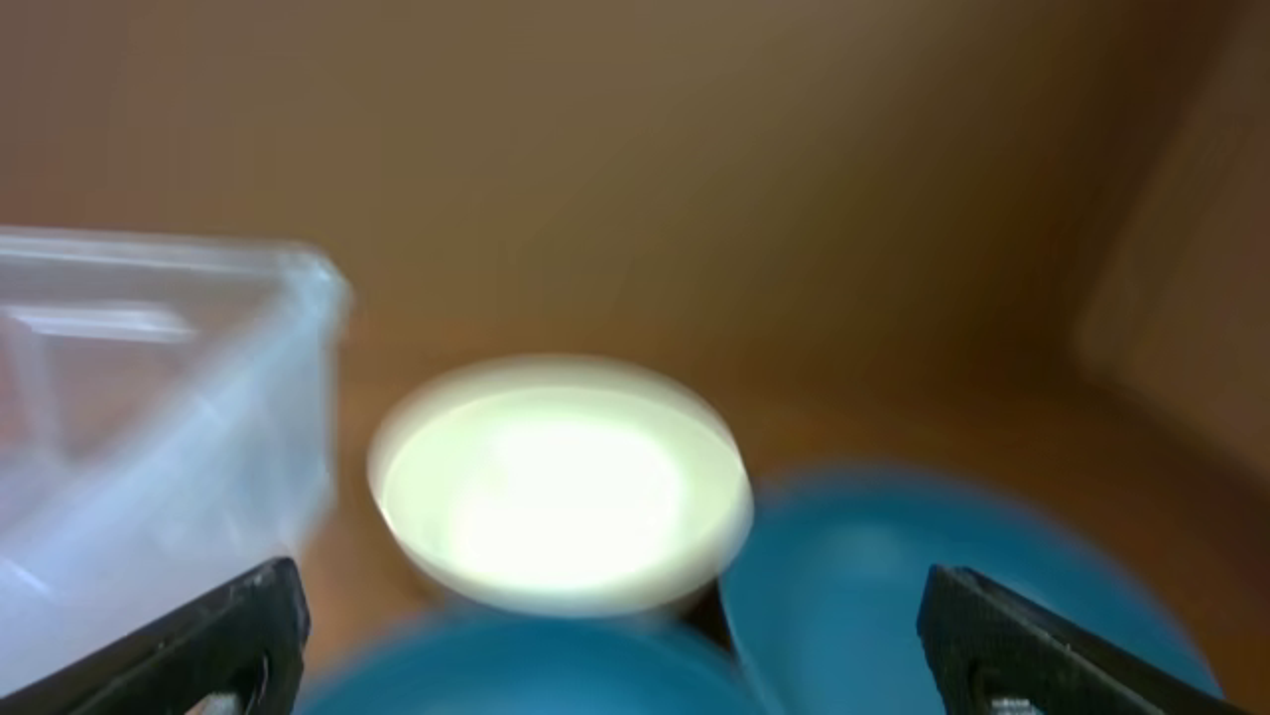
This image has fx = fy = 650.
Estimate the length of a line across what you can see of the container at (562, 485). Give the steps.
Real size ≈ 19.5 cm
Edge pixels: (372, 486), (749, 486)
Size in the image = 749 - 372 = 377 px
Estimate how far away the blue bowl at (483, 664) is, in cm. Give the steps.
Real size ≈ 14.0 cm
Edge pixels: (358, 665), (729, 665)
Size in the image = 729 - 358 = 371 px
Distance = focal length · real size / size in the image = 650 · 14.0 / 371 = 24.5 cm
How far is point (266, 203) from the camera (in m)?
0.558
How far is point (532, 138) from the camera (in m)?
0.548
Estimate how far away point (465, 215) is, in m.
0.575
